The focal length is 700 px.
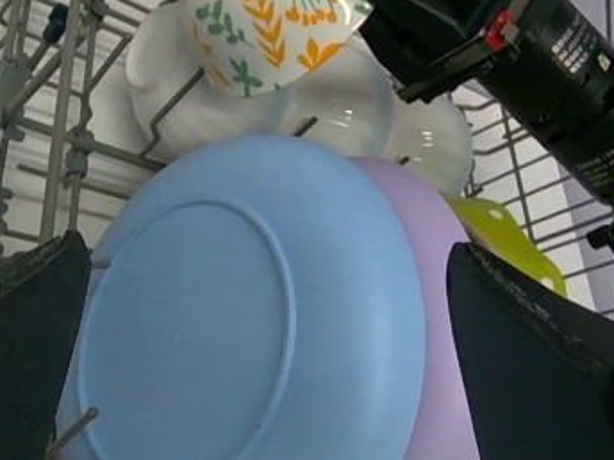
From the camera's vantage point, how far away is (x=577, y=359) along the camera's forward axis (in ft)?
0.284

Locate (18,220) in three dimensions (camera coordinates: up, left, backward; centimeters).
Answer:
(0.6, 16.2, -38.9)

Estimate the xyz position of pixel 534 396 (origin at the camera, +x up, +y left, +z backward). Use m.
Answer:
(-0.023, -0.032, -0.100)

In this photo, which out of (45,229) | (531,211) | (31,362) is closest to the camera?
(31,362)

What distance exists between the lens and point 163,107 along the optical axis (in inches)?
15.18

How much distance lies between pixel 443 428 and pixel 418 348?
30 millimetres

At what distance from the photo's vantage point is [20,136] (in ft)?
1.089

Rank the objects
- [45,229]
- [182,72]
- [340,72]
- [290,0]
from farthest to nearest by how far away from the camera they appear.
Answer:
[340,72] → [182,72] → [290,0] → [45,229]

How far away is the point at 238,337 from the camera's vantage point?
26.6 cm

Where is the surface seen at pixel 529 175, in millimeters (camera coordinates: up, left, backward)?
(67, -271, -856)

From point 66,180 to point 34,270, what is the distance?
0.281m

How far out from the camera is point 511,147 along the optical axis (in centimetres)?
70.6

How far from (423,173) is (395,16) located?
20.7 centimetres

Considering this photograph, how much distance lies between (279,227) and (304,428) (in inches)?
2.92

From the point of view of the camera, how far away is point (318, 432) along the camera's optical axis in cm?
24.2

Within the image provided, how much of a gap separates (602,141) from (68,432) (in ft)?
0.872

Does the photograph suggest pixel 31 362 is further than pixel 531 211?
No

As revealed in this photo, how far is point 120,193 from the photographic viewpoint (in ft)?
1.374

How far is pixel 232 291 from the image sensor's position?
10.82 inches

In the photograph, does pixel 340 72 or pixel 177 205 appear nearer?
pixel 177 205

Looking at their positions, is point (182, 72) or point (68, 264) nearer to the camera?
point (68, 264)

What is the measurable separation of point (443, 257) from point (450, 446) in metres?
0.067

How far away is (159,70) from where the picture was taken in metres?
0.384
